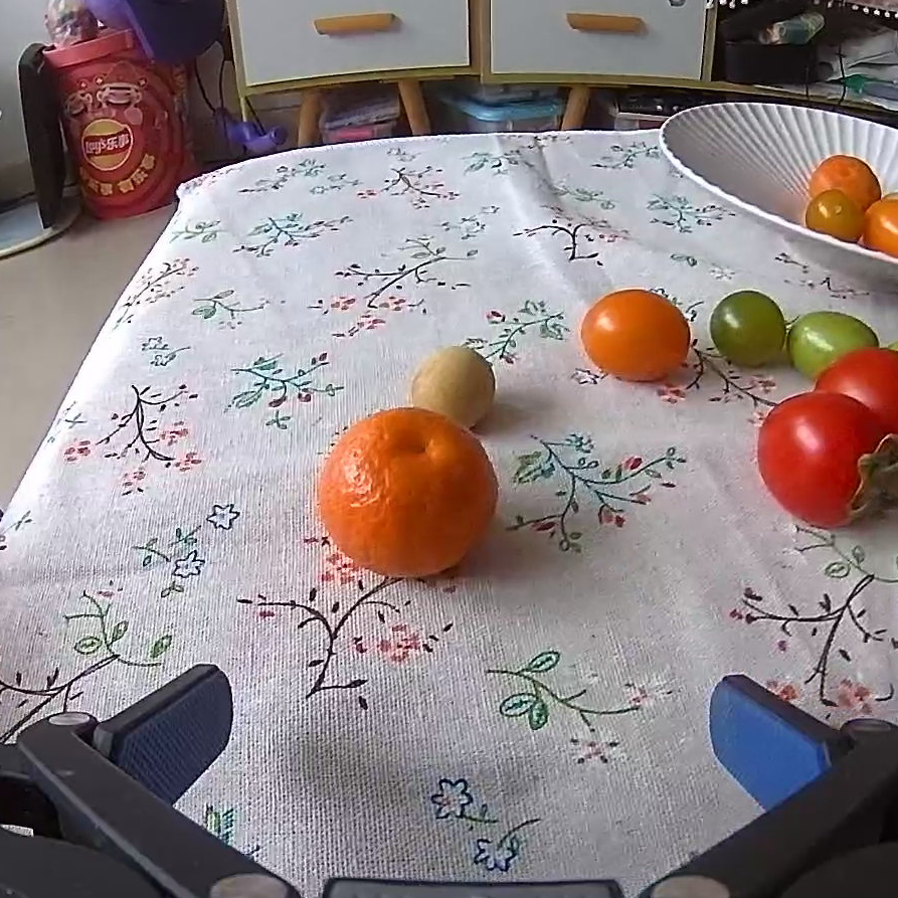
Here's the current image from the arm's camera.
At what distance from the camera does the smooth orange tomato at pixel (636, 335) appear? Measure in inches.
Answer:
The smooth orange tomato at pixel (636, 335) sits about 9.1 in away.
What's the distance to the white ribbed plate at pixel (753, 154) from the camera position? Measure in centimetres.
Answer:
Its depth is about 34.4 cm.
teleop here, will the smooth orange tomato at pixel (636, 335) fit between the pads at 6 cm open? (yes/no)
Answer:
yes
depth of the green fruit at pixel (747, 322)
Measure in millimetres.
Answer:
Roughly 240 mm.
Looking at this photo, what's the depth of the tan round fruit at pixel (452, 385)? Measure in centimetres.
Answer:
It's 21.8 cm away.
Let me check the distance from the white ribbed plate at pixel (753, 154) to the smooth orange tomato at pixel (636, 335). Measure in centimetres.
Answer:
The distance is about 19.8 cm.
